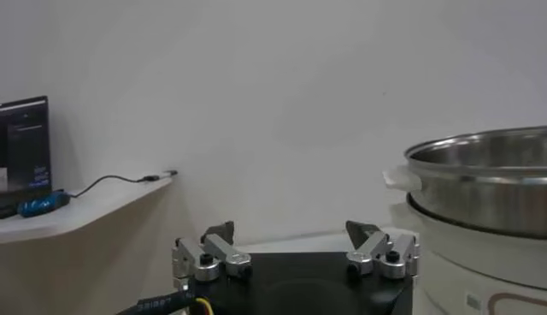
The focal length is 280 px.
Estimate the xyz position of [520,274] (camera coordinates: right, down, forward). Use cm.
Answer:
(25.5, 11.9, 29.0)

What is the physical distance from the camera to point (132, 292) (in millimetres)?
798

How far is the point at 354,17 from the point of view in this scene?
25.25 inches

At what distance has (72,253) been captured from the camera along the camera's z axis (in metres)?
0.802

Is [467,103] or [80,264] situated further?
[80,264]

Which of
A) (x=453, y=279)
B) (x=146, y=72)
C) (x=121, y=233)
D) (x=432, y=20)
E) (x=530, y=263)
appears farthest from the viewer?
(x=121, y=233)

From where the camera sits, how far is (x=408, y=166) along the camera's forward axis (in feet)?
1.358

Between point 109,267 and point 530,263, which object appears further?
point 109,267

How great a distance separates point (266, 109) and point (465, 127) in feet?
1.545

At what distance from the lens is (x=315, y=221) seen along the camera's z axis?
0.718 m

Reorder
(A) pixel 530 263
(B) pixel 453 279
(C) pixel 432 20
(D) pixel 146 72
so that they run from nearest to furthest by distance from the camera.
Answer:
(A) pixel 530 263 < (B) pixel 453 279 < (C) pixel 432 20 < (D) pixel 146 72

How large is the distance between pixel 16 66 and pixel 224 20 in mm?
579

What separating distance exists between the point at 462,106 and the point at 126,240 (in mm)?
930

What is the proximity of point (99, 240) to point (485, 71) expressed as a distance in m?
1.074

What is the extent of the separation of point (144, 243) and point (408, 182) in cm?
69.9

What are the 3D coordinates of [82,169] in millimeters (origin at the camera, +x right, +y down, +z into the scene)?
(-532, 27, 765)

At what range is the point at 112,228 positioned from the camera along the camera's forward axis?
77.8 cm

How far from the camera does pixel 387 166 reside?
2.233ft

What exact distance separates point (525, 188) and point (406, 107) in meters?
0.421

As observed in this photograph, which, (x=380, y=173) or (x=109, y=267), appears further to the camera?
(x=109, y=267)

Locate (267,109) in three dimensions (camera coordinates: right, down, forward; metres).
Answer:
(-0.022, -0.123, 0.691)

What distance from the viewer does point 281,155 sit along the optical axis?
2.305 feet

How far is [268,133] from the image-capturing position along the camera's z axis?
2.290ft
